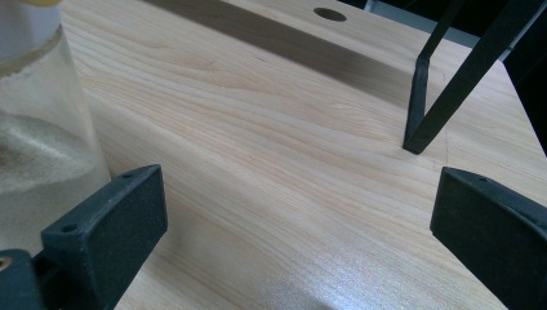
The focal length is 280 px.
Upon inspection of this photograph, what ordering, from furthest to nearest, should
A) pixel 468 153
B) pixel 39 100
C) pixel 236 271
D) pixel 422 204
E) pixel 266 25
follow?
1. pixel 266 25
2. pixel 468 153
3. pixel 422 204
4. pixel 236 271
5. pixel 39 100

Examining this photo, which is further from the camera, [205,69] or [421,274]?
[205,69]

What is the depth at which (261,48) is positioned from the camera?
240 mm

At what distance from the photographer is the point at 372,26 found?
0.359m

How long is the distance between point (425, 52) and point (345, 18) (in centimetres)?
11.7

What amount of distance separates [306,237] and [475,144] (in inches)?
6.31

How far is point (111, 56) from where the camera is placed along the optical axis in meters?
0.186

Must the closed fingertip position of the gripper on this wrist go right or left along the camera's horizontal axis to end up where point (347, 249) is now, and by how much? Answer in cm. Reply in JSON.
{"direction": "right", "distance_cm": 2.2}

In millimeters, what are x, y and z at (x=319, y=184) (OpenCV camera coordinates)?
(23, 15, 140)

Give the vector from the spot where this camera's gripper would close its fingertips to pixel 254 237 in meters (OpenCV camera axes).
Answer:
(-0.016, 0.026, 0.000)

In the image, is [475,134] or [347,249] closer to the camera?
[347,249]

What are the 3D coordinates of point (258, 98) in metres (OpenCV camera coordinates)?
(-0.009, -0.037, 0.184)

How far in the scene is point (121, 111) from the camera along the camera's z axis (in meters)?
0.149

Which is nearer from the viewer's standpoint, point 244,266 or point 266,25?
point 244,266

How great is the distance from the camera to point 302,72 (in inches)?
8.79

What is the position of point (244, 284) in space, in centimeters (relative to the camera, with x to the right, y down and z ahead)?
(-1.0, 4.6, 9.8)

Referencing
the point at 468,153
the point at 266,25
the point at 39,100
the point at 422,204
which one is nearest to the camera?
the point at 39,100

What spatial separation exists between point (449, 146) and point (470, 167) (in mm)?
19

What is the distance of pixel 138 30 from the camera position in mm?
220

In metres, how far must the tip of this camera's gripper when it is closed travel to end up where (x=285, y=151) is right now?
0.041

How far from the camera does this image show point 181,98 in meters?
0.167

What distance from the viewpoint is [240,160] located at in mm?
141

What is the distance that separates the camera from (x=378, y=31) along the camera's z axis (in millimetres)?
347

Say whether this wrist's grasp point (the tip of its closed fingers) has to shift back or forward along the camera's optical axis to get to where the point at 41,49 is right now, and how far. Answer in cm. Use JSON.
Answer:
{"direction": "back", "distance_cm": 5.8}

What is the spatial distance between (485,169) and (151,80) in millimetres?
220

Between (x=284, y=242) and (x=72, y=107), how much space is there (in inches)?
3.32
